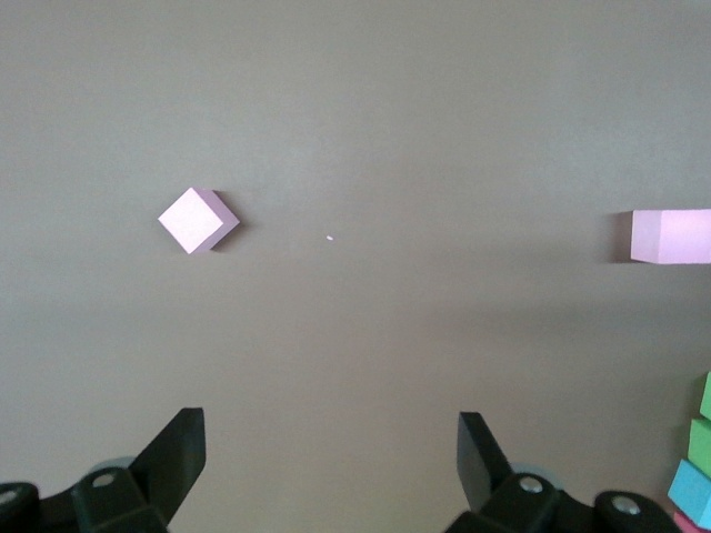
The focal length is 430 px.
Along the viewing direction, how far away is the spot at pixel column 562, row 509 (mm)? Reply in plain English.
Depth: 101 millimeters.
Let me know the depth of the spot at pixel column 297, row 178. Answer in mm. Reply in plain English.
578 millimeters or so.
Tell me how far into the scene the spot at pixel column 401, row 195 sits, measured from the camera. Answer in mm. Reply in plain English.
That's 572 millimeters.
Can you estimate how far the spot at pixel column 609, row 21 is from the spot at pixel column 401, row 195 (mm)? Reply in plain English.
approx 326 millimeters
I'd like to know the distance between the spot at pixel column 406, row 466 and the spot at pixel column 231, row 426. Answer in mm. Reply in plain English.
Estimated: 267 millimeters.
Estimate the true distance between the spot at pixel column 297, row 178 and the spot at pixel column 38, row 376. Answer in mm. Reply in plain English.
Roughly 506 millimeters.
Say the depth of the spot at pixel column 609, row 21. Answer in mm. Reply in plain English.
I'd estimate 520 millimeters.
